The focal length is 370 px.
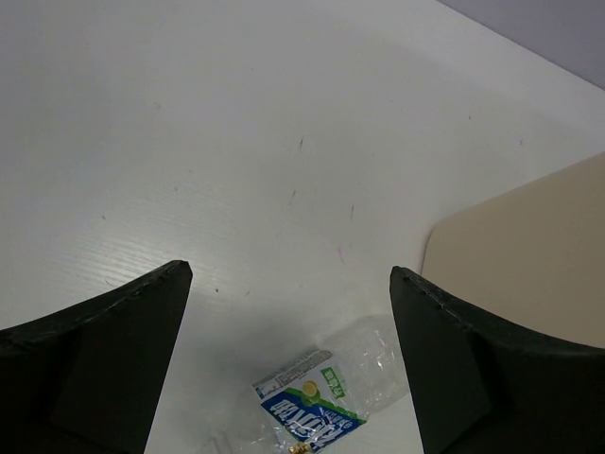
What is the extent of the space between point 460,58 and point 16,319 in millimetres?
547

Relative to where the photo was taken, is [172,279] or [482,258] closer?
[172,279]

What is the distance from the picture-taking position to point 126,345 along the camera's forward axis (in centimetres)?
10.0

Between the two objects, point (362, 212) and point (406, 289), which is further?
point (362, 212)

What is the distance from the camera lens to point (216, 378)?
0.318 m

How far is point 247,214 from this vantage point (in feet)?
1.156

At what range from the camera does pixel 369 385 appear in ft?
1.169

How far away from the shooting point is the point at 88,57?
33.7 centimetres

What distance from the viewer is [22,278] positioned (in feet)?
0.952

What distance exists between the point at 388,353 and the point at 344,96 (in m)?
0.276

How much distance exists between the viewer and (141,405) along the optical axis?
0.358ft

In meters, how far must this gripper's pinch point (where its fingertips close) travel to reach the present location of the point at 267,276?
0.201

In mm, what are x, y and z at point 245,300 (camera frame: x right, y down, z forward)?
(-52, 63, 337)

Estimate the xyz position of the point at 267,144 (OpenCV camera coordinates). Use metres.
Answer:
(-0.035, -0.086, 0.371)

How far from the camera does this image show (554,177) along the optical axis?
10.71 inches

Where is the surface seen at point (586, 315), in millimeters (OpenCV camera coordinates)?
(160, 48, 207)

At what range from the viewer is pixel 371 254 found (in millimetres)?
383

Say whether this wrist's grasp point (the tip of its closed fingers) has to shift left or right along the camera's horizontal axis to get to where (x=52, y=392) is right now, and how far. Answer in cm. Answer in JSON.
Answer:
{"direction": "left", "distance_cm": 4.2}

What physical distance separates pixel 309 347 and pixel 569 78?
20.95 inches

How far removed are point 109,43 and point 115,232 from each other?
0.180 meters

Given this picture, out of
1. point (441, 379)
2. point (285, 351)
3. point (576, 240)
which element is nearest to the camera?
point (441, 379)

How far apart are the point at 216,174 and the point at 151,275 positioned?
9.32 inches

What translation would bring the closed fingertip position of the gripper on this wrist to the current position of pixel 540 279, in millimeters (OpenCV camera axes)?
(164, 16, 94)

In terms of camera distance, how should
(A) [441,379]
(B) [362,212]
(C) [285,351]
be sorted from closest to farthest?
1. (A) [441,379]
2. (C) [285,351]
3. (B) [362,212]

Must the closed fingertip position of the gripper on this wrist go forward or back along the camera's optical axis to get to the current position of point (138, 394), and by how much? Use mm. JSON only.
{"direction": "back", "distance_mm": 42}

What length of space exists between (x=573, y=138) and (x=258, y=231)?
0.463m

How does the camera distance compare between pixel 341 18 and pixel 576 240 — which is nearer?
pixel 576 240
